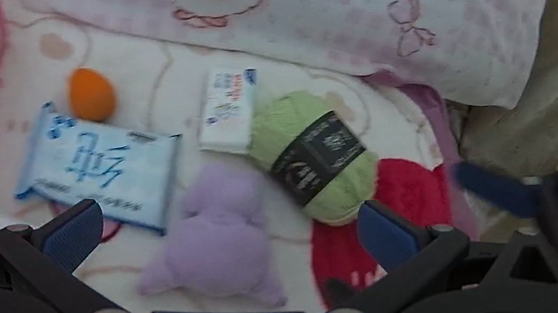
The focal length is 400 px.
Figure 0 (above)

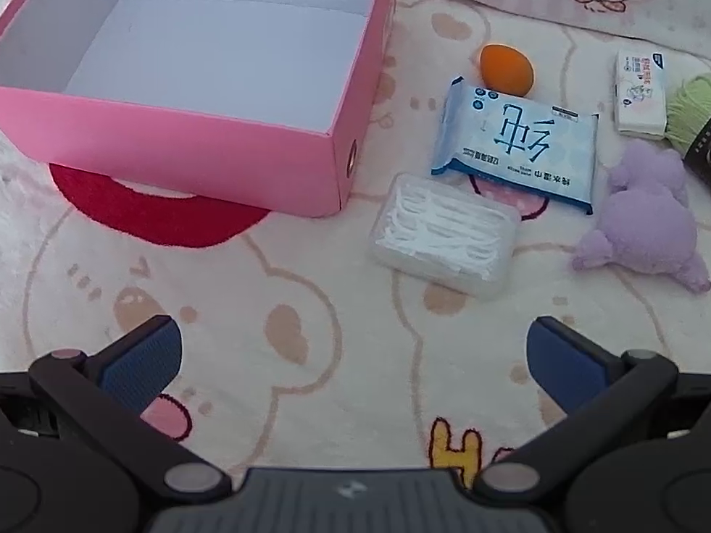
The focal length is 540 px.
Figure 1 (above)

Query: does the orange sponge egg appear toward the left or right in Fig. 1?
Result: Right.
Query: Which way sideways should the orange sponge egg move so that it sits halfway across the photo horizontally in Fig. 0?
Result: Right.
